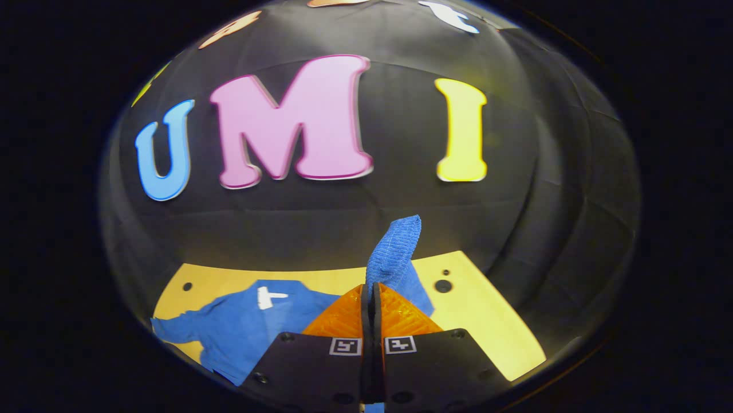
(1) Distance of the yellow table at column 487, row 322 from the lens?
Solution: about 28.9 centimeters
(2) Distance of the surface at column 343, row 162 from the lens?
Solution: about 36.4 centimeters
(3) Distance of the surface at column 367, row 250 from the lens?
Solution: about 51.5 centimeters
